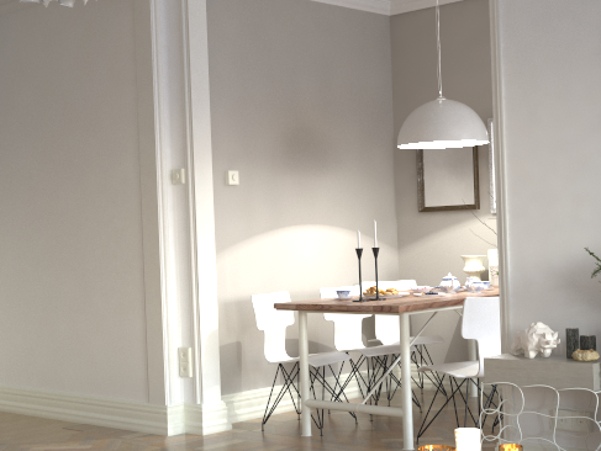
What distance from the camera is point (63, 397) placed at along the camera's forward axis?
686cm

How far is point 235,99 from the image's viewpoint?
673cm

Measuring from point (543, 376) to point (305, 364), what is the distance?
1.88m

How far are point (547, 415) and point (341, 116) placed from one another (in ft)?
11.5

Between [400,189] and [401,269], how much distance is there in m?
0.58

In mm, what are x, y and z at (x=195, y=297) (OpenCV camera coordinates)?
(-603, 415, 6250)

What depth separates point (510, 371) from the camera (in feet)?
14.9

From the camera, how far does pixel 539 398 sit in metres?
4.81

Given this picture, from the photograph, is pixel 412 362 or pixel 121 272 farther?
pixel 412 362

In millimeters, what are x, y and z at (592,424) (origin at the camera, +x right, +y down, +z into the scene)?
(1219, 835, 4646)

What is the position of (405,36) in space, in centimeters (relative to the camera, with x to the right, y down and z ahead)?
(74, -134, 786)

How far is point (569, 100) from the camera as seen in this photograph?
4701 millimetres

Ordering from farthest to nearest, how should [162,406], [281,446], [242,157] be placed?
[242,157], [162,406], [281,446]

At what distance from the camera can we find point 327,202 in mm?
7363

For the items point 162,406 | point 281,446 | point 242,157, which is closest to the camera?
point 281,446

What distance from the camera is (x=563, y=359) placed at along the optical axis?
4501 millimetres

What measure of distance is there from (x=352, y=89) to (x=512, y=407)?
3.28 metres

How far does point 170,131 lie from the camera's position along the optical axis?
6.33 metres

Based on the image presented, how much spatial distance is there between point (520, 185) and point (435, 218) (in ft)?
9.39

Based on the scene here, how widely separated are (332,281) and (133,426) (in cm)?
176

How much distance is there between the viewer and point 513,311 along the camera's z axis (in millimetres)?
4892

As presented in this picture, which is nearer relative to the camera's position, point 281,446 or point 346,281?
point 281,446
